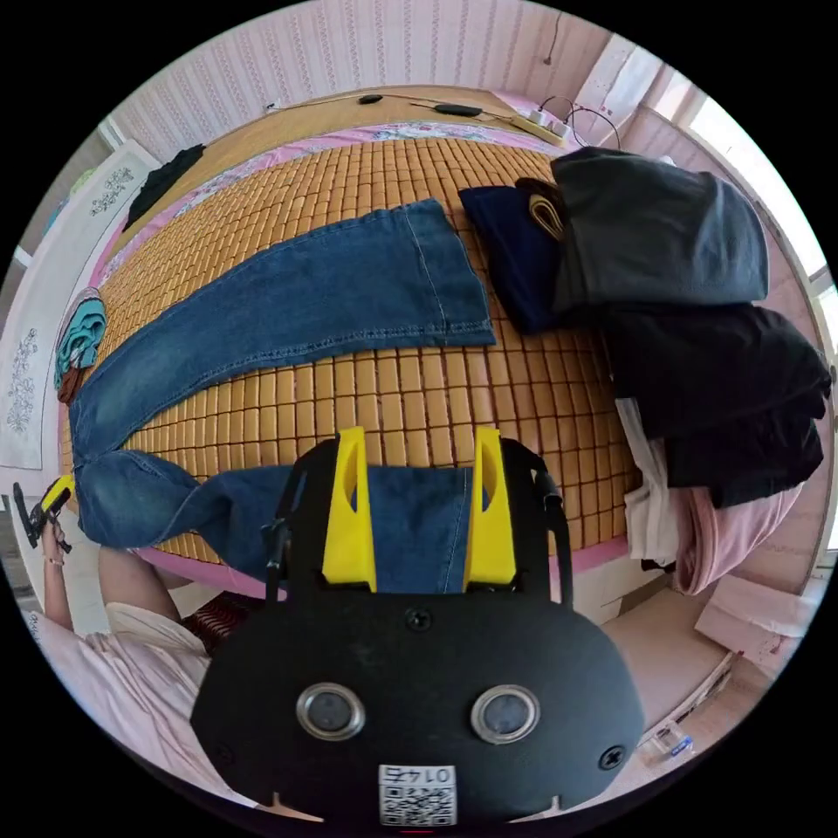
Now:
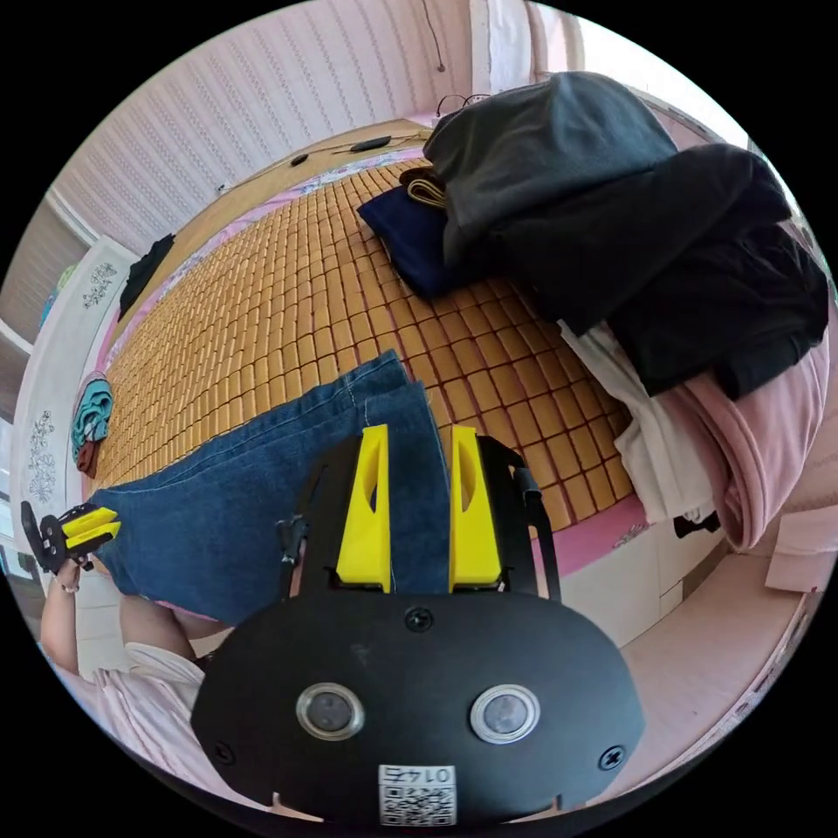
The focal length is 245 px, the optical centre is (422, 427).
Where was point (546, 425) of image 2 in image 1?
[584, 472]
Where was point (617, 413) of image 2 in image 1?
[631, 474]
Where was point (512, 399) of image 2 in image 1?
[567, 445]
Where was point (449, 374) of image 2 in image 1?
[527, 411]
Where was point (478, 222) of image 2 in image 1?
[602, 293]
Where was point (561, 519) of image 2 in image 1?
[577, 543]
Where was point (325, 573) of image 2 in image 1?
on the gripper
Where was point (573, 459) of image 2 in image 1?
[594, 502]
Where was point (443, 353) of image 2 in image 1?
[525, 390]
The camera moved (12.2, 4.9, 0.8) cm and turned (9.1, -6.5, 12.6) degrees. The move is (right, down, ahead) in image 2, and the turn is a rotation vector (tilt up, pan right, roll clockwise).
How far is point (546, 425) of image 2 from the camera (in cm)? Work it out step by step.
Match in image 1: (584, 472)
Lens distortion: too large to triangulate
Estimated depth ≈ 22.2 cm
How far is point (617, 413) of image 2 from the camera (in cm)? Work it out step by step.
Match in image 1: (631, 474)
Lens distortion: too large to triangulate
Estimated depth ≈ 21.1 cm
